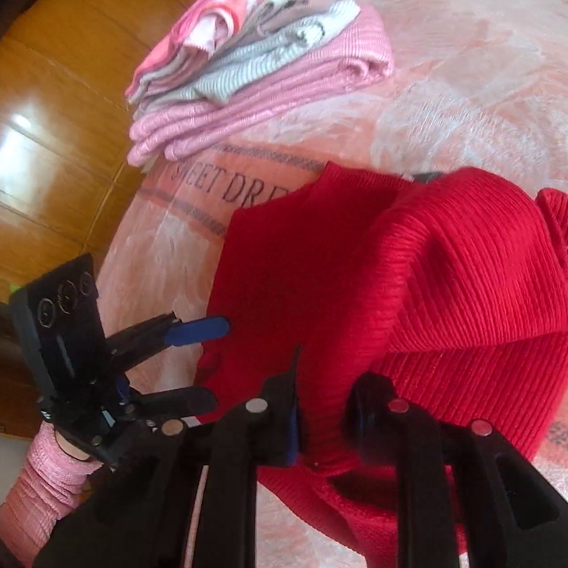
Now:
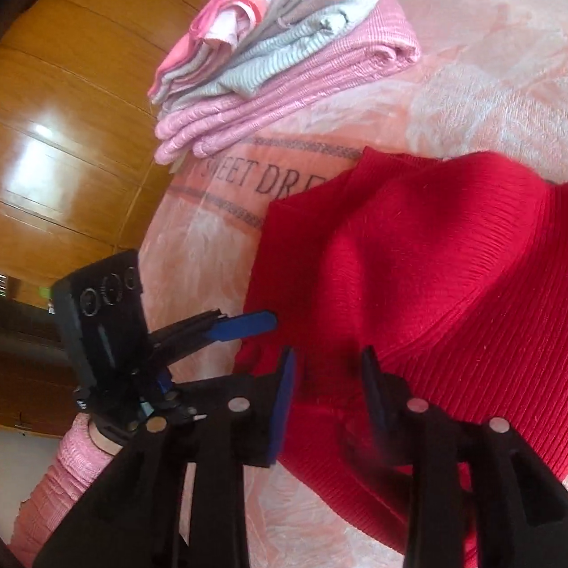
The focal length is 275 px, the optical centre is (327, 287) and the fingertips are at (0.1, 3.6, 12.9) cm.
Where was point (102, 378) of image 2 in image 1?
[63, 388]
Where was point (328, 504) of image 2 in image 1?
[290, 507]
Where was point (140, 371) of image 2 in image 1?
[99, 379]
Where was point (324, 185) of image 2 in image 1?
[286, 197]
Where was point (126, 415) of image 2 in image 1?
[88, 426]
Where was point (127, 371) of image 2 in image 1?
[86, 381]
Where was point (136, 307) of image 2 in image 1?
[92, 313]
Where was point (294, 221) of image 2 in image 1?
[257, 231]
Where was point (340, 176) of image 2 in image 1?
[302, 188]
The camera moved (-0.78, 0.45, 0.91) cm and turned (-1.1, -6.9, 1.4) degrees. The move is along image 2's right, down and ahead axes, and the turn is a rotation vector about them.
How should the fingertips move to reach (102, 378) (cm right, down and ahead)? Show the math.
In image 1: (63, 388)
Lens distortion: too large to triangulate
Depth ~ 12.7 cm
Right of the camera ~ -14.7 cm
Down from the camera ~ 6.0 cm
Offset = (right, down, depth) - fingertips = (-14.7, 6.0, 12.7) - (0.1, 3.6, 12.9) = (-14.8, 2.4, -0.2) cm
Between the fingers? no
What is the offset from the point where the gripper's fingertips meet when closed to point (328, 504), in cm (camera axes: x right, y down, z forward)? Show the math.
In image 1: (290, 507)
Lens distortion: too large to triangulate
Depth ~ 14.0 cm
Right of the camera ~ 0.1 cm
Down from the camera ~ 14.4 cm
Offset = (right, down, depth) - fingertips = (0.1, 14.4, 14.0) - (0.1, 3.6, 12.9) = (0.0, 10.8, 1.1) cm
Between the fingers? no
